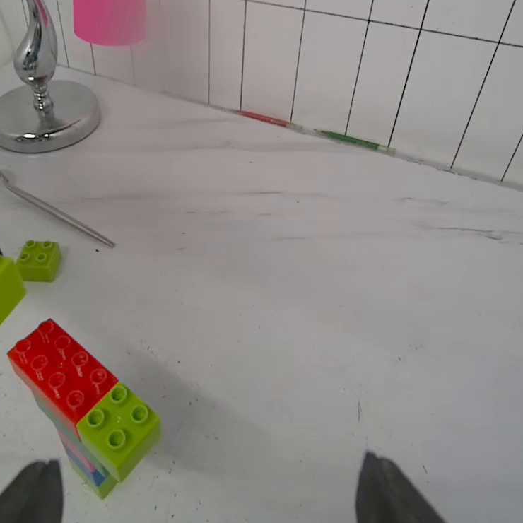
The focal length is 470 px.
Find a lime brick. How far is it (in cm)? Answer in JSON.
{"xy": [39, 256], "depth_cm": 43.7}
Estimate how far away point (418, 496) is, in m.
0.079
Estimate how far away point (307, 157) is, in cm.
57.9
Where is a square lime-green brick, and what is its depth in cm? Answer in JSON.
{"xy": [120, 427], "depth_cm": 24.7}
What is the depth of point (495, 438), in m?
0.334
